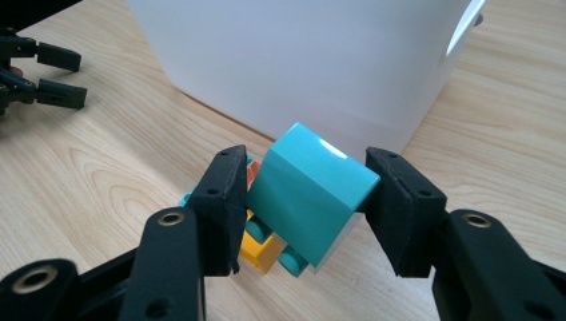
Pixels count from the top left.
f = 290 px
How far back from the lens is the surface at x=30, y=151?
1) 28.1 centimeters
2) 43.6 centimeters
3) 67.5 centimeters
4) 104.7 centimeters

1) 28.1 centimeters

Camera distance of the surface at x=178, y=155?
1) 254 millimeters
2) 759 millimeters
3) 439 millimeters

1) 254 millimeters

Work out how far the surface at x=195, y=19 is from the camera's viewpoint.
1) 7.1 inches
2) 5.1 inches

1) 7.1 inches

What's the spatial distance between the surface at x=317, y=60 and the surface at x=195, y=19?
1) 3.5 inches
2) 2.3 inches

1) 3.5 inches

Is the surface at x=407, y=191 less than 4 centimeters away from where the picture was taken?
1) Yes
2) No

2) No

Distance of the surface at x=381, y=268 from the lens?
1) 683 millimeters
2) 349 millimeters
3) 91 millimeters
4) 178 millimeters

4) 178 millimeters

